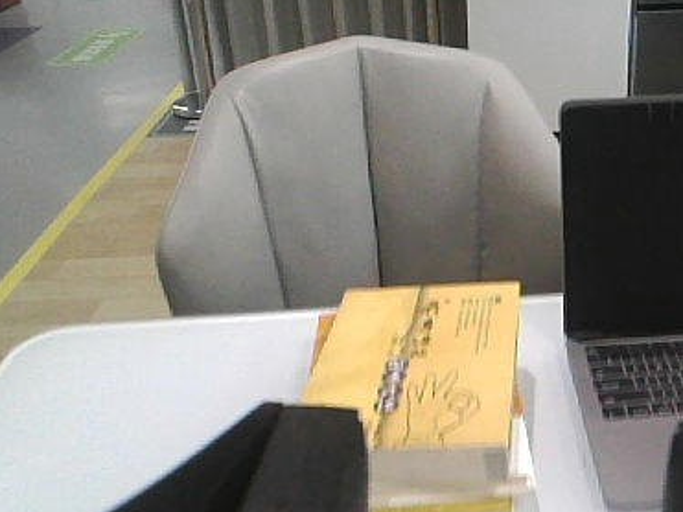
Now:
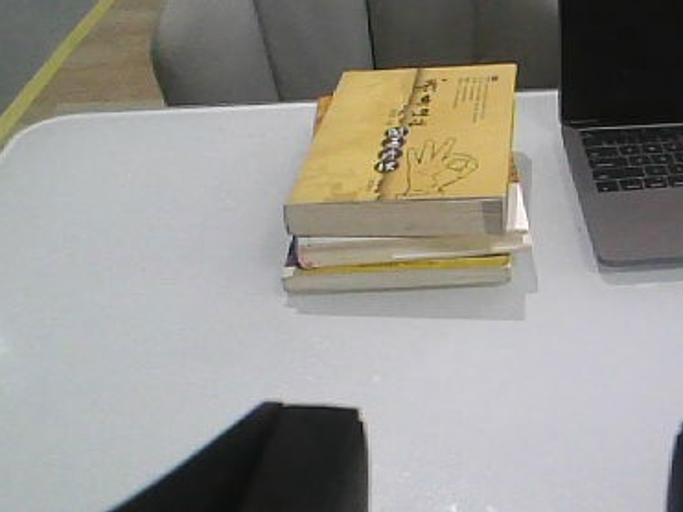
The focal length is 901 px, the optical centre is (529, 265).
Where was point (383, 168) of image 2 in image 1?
[382, 408]
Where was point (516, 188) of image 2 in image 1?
[519, 423]
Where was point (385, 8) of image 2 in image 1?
[391, 200]
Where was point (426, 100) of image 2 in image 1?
[428, 325]
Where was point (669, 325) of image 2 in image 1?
out of view
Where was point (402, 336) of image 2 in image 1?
out of view
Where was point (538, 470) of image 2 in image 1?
out of view
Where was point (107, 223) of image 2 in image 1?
[96, 456]
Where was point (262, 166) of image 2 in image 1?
[260, 386]
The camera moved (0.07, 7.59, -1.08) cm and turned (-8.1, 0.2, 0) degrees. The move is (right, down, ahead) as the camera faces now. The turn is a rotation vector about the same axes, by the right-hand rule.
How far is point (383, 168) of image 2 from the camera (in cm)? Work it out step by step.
In image 1: (382, 408)
Lens distortion: small
With the camera's turn undone = (382, 408) rotated by (8.1, -0.2, 0) degrees = (381, 279)
Shift in y = 279 - 168 = 111 px
Pixels from centre = 279 - 265 = 14 px
Depth = (focal length * move down - pixels from centre * move ahead) / shift = (901 * 7.59 - 14 * (-1.08)) / 111 = (6838.59 - (-15.12)) / 111 = 6853.71 / 111 = 61.7 cm
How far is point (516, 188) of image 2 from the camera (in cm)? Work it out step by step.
In image 1: (519, 423)
Lens distortion: small
With the camera's turn undone = (519, 423) rotated by (8.1, -0.2, 0) degrees = (516, 294)
Shift in y = 294 - 188 = 106 px
Pixels from centre = 294 - 265 = 29 px
Depth = (focal length * move down - pixels from centre * move ahead) / shift = (901 * 7.59 - 29 * (-1.08)) / 106 = (6838.59 - (-31.32)) / 106 = 6869.91 / 106 = 64.8 cm
